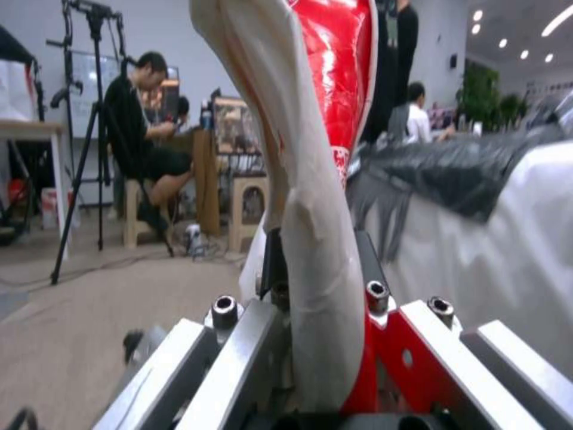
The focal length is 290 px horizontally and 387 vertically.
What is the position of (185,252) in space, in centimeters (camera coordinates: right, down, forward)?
(-70.9, 19.5, 203.1)

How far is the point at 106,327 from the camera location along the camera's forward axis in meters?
1.179

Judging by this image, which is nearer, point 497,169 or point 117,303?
point 497,169

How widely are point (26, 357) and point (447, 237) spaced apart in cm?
132.5

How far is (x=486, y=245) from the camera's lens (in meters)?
0.380

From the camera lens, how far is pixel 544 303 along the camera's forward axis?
1.085ft

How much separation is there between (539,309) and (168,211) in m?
2.272

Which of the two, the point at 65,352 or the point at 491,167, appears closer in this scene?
the point at 491,167

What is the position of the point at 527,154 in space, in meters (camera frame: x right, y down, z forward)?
(0.310, -0.059, 0.371)

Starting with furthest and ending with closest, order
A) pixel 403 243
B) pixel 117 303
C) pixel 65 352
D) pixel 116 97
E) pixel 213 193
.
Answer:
pixel 213 193 > pixel 116 97 > pixel 117 303 > pixel 65 352 > pixel 403 243

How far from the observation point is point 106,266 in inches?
70.26

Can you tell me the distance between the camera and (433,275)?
444mm

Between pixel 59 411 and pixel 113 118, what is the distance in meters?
1.399

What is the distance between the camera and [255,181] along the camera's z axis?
2019 mm

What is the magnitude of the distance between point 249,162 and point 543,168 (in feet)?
6.223

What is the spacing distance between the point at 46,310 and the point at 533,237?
66.58 inches

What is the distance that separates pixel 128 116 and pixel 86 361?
1294mm

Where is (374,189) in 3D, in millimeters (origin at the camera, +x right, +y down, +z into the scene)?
(166, -38, 551)

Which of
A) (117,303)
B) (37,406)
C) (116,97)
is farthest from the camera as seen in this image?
(116,97)

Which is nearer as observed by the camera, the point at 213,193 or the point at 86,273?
the point at 86,273

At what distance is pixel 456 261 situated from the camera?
16.29 inches

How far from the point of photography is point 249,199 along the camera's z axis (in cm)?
209.6

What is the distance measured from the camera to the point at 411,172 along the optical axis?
1.611 feet
